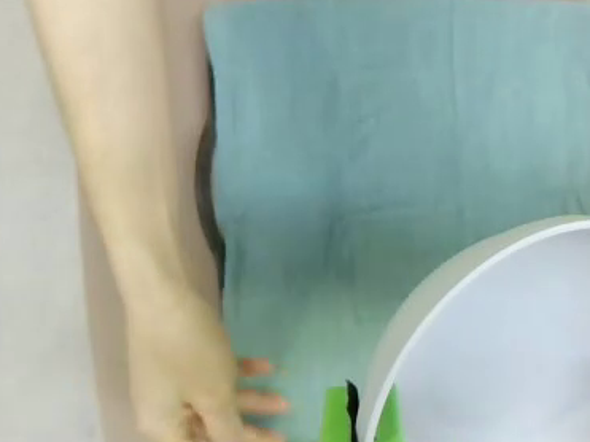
how far between the surface at (x=45, y=407) and the surface at (x=18, y=224)
[inches] Tell me briefly.
Measured point to point, the surface at (x=45, y=407) and the surface at (x=18, y=224) are 15.9 in apart.
how far between the surface at (x=170, y=279) and the surface at (x=508, y=164)
[inches] Tell me briefly.
Measured point to point, the surface at (x=170, y=279) and the surface at (x=508, y=164) are 12.1 in apart.
how far between the surface at (x=232, y=191) and the surface at (x=197, y=50)
[inches] Tell me briefly.
Measured point to point, the surface at (x=232, y=191) and the surface at (x=197, y=50) are 4.6 in apart.
How far does the surface at (x=170, y=279) lie from the point of view of this shot, in inches? Tell me briefly.
The camera sees the surface at (x=170, y=279) at a depth of 12.8 in.
